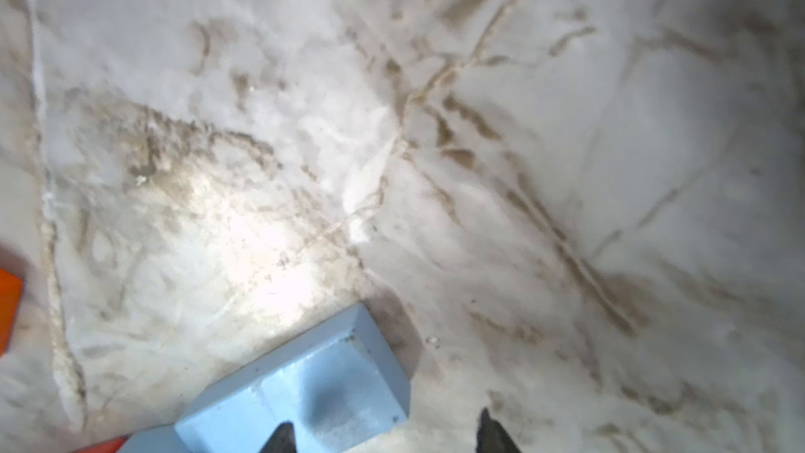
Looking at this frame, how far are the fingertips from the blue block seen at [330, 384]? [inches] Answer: The gap from the gripper tips to the blue block seen at [330, 384] is around 0.8 inches.
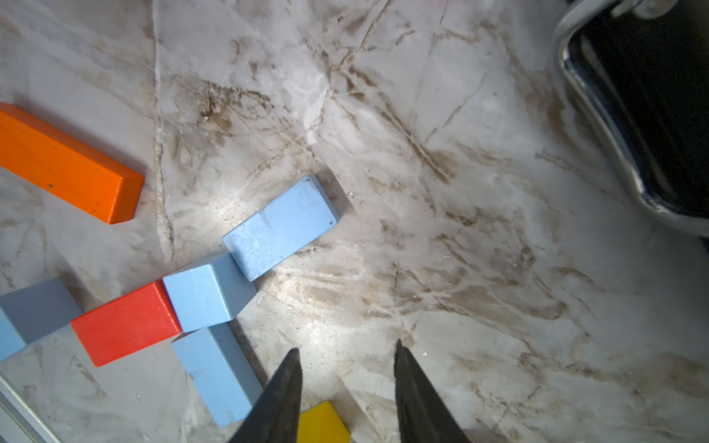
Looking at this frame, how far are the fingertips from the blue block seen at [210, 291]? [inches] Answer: The gap from the gripper tips to the blue block seen at [210, 291] is around 3.1 inches.
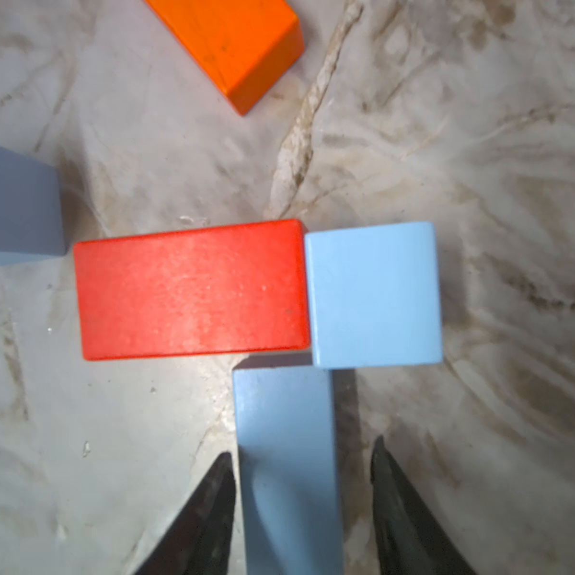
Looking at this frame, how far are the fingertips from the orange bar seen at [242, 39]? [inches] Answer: The gap from the gripper tips to the orange bar seen at [242, 39] is around 4.6 inches.
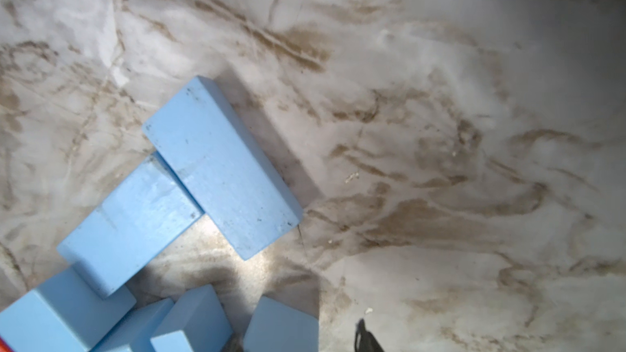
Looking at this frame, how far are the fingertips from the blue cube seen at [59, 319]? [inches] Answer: The gap from the gripper tips to the blue cube seen at [59, 319] is around 3.6 inches.
